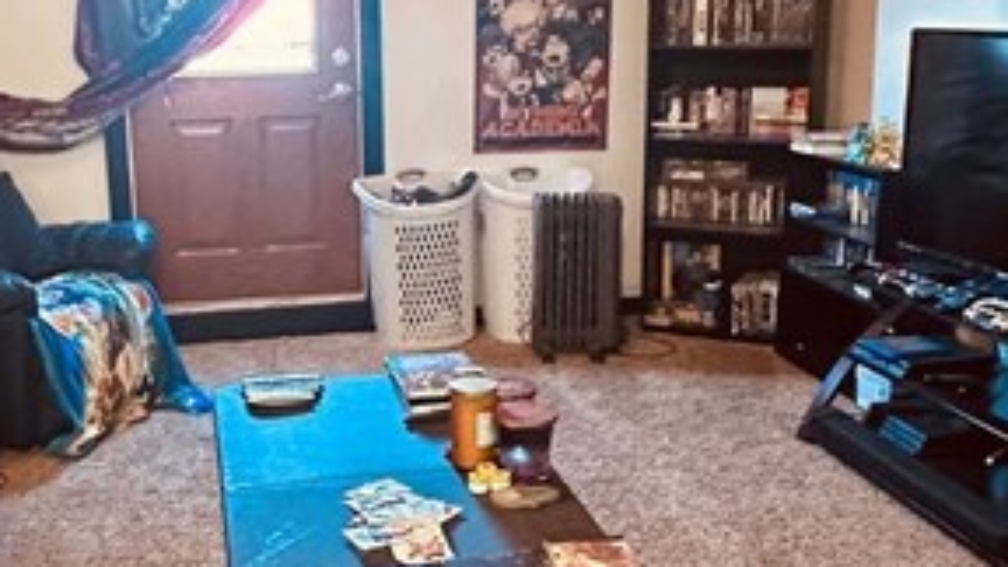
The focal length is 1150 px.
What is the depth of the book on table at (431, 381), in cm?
263.5
